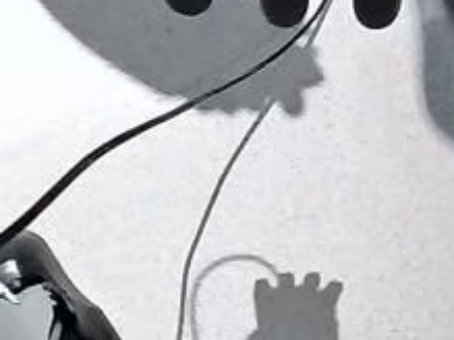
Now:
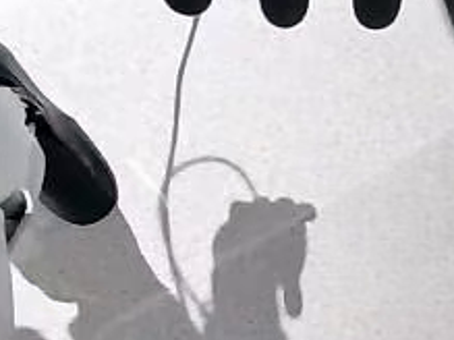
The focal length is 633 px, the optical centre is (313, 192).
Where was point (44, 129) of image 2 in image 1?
[69, 326]
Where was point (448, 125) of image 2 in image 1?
out of view
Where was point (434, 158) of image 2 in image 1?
out of view
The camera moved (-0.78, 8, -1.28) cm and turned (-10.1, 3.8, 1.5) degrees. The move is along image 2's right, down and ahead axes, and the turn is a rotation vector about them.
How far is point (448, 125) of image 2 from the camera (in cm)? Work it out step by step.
In image 1: out of view, so can't triangulate
Depth by eye ≈ 72.0 cm
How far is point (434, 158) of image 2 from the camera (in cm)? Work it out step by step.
In image 1: out of view, so can't triangulate
Depth by eye ≈ 72.2 cm
